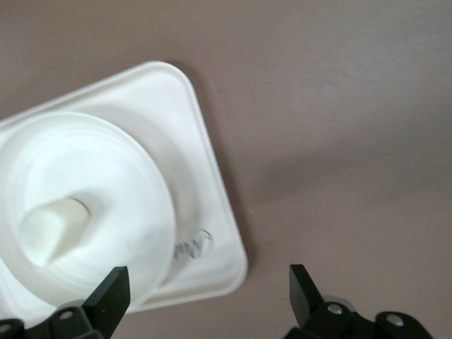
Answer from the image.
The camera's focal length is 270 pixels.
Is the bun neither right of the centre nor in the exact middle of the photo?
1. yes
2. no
1
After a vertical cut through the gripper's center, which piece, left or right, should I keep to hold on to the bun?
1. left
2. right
1
